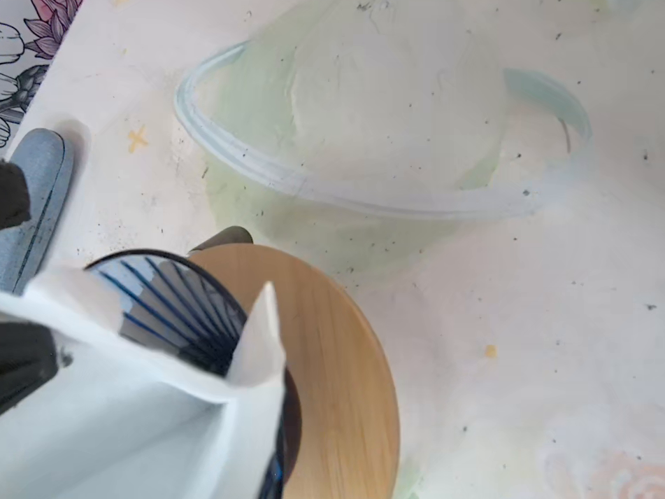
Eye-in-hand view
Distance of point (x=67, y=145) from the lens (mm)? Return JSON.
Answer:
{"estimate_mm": 373}
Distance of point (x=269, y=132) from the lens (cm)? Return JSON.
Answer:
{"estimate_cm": 32.5}
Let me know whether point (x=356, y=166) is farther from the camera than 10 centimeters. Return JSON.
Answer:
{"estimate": true}
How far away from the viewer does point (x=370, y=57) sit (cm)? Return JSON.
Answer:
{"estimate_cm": 30.9}
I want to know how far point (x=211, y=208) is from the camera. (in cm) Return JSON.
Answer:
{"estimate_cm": 33.0}
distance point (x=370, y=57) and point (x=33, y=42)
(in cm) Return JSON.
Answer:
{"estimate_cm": 38.0}
